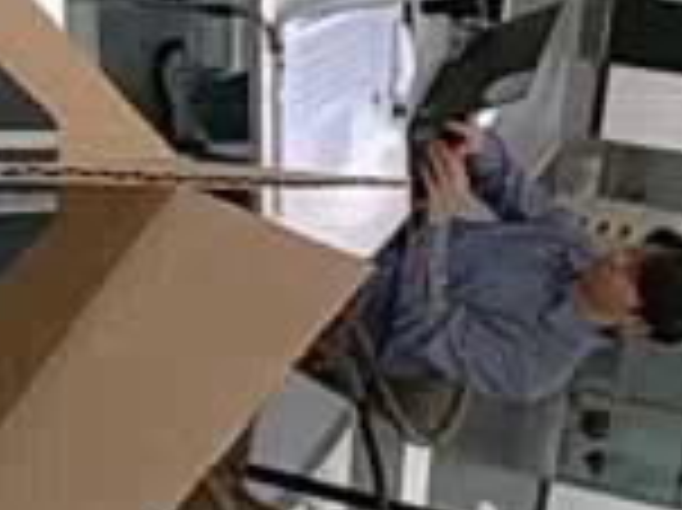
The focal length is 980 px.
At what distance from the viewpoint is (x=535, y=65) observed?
1556 mm

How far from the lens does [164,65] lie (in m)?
2.149

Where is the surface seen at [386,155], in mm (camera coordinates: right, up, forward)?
(73, 157, 1521)

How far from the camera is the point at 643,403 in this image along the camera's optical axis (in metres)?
11.400

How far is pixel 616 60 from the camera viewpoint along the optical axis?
31.411ft

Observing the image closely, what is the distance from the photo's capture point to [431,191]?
170.2cm

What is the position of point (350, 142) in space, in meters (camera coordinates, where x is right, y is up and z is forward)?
(0.015, 0.158, 1.356)

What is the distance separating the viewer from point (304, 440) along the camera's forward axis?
3630mm

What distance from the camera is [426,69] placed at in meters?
1.658

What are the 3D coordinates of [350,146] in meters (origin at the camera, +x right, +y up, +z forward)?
(0.015, 0.152, 1.359)

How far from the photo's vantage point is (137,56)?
2.083 meters

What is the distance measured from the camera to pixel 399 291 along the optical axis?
191.8 centimetres
